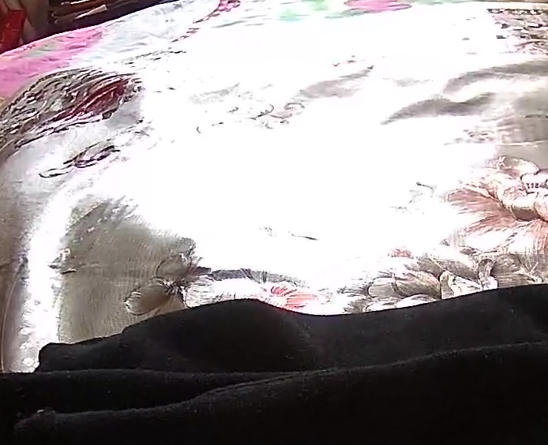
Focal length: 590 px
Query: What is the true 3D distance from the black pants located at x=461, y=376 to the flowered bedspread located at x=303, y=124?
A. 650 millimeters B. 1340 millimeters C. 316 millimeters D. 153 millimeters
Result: C
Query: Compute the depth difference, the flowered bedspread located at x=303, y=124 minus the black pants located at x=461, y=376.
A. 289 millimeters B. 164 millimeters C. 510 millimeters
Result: A
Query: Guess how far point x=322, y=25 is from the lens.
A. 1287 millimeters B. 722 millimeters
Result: B
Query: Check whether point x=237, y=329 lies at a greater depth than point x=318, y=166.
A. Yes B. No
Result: B
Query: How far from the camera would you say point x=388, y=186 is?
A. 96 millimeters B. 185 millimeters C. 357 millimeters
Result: C
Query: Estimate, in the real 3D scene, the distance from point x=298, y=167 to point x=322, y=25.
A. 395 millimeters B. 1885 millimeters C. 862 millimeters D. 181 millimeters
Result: A
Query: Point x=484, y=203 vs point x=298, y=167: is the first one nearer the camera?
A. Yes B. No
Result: A
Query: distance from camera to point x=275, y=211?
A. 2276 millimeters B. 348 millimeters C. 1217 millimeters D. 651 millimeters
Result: B
